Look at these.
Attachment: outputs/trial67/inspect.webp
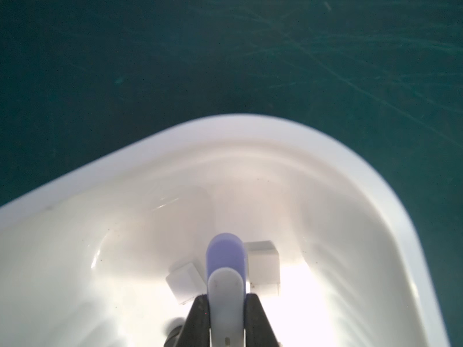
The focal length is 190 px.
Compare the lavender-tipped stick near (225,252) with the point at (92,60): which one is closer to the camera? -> The lavender-tipped stick near (225,252).
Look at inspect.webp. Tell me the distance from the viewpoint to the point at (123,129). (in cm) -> ~11.6 cm.
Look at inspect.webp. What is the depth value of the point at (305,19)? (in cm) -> ~10.3 cm.
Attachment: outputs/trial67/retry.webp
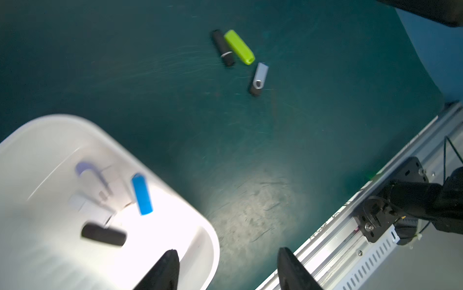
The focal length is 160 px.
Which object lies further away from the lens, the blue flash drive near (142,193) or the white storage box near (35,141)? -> The blue flash drive.
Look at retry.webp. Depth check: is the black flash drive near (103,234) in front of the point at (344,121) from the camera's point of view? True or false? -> True.
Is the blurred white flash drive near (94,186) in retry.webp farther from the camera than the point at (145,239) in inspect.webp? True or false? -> True.
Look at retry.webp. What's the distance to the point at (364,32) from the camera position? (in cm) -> ~35.7 cm.
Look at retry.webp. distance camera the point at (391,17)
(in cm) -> ~37.9 cm.
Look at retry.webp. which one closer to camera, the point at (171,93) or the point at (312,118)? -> The point at (171,93).
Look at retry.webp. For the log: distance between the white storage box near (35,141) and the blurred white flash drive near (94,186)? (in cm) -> ~7.7 cm.
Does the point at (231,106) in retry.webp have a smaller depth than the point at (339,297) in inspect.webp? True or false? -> False.
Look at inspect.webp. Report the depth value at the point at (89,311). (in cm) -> ~11.8 cm.
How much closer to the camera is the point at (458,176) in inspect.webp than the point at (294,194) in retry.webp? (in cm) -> 18.5 cm.
